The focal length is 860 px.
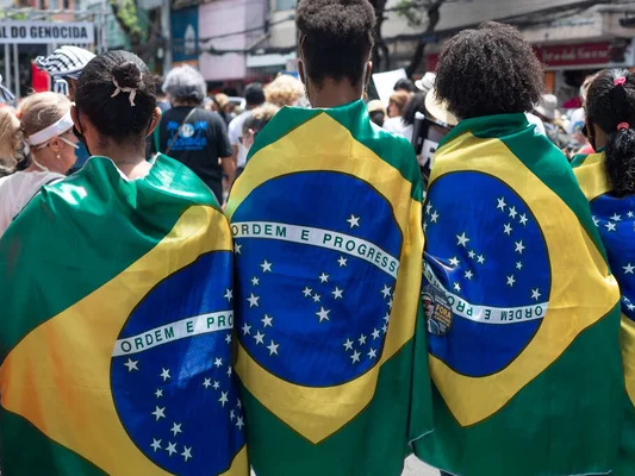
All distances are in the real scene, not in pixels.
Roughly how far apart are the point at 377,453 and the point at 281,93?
13.0ft

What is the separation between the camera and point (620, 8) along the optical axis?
1847cm

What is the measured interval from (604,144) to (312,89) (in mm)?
1048

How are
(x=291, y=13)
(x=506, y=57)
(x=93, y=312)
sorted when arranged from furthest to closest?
(x=291, y=13)
(x=506, y=57)
(x=93, y=312)

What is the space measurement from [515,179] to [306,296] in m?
0.74

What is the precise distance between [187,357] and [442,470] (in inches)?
36.9

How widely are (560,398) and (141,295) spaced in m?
1.31

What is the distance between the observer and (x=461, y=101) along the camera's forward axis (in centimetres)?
273

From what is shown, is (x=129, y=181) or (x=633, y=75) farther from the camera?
(x=633, y=75)

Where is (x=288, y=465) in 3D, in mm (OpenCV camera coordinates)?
(-82, 655, 2455)

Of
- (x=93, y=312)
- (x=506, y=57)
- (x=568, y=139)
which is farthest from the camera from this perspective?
(x=568, y=139)

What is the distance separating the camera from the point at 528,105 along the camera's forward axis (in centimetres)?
272

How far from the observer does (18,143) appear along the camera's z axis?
3558 millimetres

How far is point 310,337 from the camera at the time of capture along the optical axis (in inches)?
95.5

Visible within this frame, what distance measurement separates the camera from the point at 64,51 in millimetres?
4295

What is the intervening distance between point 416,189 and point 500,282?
0.38 m

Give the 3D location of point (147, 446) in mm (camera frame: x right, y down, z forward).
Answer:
(-453, 556, 2273)

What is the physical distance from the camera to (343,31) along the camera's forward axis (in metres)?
2.52

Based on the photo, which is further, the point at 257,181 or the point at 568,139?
the point at 568,139

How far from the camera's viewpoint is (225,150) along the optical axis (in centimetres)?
627

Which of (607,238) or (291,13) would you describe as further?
(291,13)

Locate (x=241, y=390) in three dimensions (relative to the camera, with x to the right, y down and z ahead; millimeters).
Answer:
(-224, 449, 2507)

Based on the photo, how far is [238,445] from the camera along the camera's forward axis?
2438 mm
